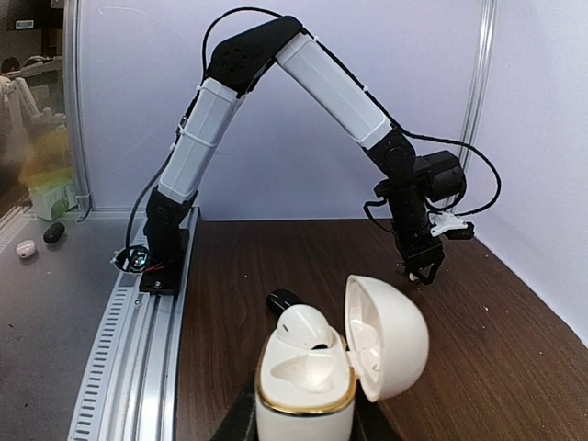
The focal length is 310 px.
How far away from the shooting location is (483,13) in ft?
2.02

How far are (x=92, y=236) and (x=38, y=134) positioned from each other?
0.74 meters

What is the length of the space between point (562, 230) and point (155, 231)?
79.8cm

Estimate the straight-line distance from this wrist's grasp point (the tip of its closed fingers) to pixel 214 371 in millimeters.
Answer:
315

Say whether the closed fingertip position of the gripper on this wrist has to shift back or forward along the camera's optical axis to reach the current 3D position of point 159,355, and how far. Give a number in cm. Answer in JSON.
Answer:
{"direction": "forward", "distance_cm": 26.5}

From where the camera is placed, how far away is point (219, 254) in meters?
0.58

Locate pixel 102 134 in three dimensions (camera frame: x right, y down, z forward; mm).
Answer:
(-448, -192, 598)

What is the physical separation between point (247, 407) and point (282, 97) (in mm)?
660

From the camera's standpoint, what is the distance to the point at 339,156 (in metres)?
0.74

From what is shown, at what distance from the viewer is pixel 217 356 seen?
375mm

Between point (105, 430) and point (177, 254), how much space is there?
33.1cm

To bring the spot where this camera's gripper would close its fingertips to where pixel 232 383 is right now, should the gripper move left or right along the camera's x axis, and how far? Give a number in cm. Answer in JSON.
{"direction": "left", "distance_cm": 8.2}

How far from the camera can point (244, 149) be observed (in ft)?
2.26

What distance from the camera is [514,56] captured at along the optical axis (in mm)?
575

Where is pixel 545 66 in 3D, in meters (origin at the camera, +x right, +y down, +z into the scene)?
(0.560, -0.345, 0.493)

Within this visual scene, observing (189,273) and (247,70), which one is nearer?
(247,70)

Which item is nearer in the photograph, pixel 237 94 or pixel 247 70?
pixel 247 70

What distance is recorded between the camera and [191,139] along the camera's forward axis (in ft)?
1.35

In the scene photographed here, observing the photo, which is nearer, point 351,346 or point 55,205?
point 351,346

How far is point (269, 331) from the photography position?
428 mm

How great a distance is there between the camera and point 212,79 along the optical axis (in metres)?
0.37

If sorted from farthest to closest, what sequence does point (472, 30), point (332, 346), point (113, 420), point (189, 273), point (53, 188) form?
point (472, 30), point (53, 188), point (189, 273), point (113, 420), point (332, 346)

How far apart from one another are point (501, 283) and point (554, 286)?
0.438ft

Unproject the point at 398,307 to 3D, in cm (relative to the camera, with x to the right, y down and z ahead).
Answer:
(2.5, 2.2, 7.3)

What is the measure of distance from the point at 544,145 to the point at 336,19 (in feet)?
1.78

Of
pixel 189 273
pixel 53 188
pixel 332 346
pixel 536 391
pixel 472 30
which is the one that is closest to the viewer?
pixel 332 346

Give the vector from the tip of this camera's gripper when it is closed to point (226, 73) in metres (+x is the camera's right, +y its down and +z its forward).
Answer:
(-0.093, -0.239, 0.269)
